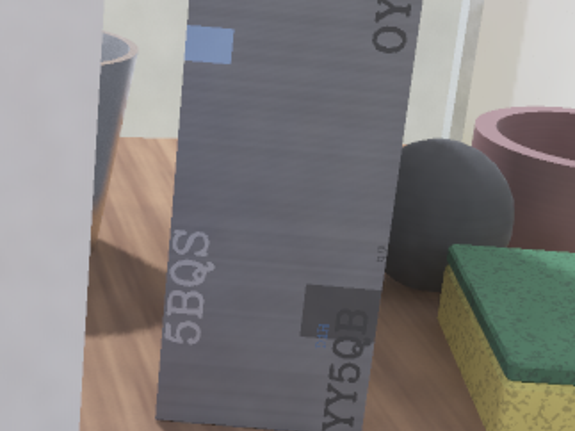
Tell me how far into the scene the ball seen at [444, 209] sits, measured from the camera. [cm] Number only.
49
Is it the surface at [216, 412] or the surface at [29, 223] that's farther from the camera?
surface at [216, 412]
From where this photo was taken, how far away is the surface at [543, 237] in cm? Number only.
53
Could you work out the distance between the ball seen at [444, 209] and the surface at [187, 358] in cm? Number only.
13
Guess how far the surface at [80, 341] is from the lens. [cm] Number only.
28
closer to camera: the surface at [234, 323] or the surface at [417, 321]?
surface at [234, 323]
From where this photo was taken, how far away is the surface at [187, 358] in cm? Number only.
39
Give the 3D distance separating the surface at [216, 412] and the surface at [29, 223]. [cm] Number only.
15
